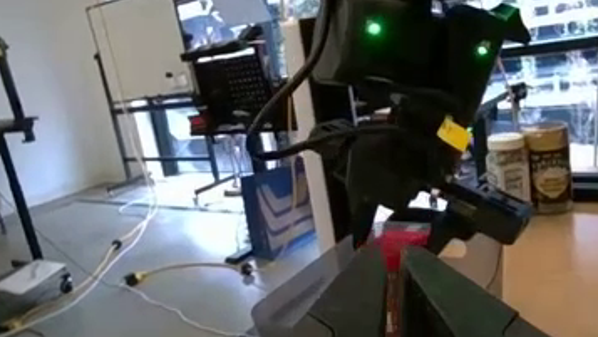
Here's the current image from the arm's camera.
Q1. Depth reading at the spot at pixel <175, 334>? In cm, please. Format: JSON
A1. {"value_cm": 238}

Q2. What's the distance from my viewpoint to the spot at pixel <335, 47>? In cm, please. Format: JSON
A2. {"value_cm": 36}

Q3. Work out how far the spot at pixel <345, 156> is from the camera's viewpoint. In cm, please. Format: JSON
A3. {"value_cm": 43}

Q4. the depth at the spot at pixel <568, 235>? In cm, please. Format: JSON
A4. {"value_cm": 61}

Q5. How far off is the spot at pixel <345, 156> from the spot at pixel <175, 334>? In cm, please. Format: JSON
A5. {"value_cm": 217}

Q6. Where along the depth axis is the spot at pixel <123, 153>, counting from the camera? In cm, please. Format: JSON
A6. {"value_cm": 519}

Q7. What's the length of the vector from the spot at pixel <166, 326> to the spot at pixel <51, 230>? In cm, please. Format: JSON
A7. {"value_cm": 232}

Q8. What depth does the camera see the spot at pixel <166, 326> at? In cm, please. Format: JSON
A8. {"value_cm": 248}

